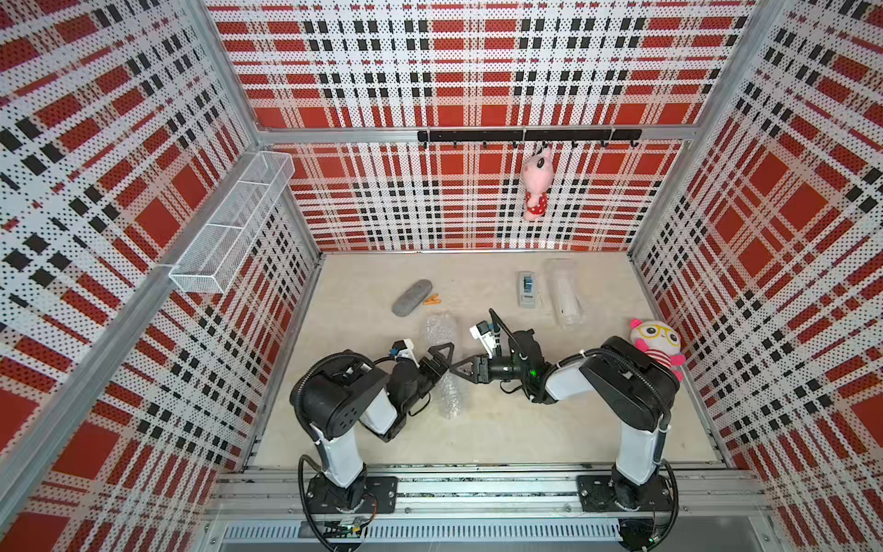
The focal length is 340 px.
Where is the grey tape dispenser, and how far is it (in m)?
(527, 281), 1.071 m
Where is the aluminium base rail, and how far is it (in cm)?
(266, 498), 75.8 cm
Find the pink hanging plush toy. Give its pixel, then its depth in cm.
(536, 176), 92.5 cm
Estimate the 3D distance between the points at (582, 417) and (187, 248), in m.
0.96
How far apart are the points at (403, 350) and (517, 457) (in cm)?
37.8
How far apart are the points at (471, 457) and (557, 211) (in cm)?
81.8
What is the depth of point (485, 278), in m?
1.16
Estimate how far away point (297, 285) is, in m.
1.17
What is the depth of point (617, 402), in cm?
51.2
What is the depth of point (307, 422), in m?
0.50
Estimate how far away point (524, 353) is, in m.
0.72
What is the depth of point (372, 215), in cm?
116.5
